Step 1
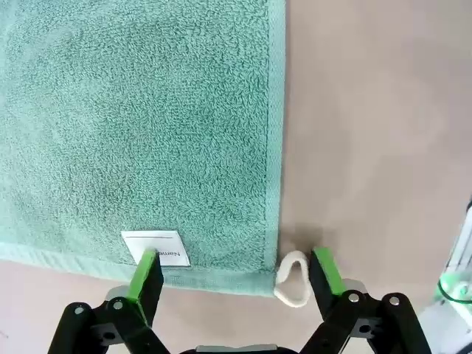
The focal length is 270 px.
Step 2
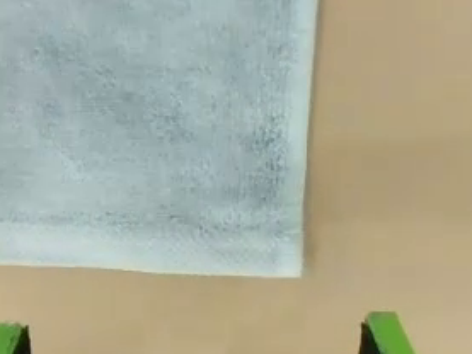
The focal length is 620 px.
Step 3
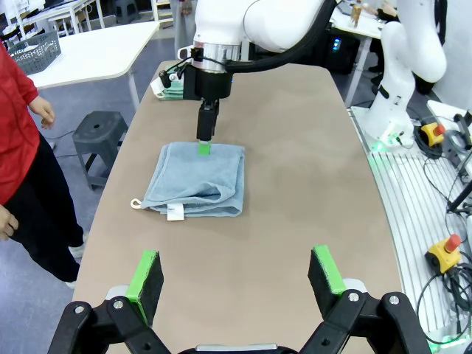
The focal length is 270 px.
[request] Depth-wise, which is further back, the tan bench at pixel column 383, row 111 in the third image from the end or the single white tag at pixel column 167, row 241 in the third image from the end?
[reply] single white tag
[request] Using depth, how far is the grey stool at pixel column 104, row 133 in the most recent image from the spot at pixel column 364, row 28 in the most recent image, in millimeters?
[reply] 1861
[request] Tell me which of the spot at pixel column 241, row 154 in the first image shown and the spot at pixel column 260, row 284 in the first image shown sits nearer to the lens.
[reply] spot at pixel column 241, row 154 in the first image shown
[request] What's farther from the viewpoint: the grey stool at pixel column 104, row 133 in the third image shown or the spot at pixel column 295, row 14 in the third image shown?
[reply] grey stool at pixel column 104, row 133 in the third image shown
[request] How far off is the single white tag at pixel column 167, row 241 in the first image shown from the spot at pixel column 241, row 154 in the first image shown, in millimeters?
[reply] 66
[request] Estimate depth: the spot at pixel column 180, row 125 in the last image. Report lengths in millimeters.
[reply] 657
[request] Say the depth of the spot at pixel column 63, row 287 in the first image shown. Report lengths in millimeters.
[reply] 171
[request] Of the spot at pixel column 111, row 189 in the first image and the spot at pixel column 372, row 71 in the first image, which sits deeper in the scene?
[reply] spot at pixel column 111, row 189 in the first image
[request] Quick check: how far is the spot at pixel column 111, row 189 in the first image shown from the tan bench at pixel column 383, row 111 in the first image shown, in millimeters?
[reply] 150
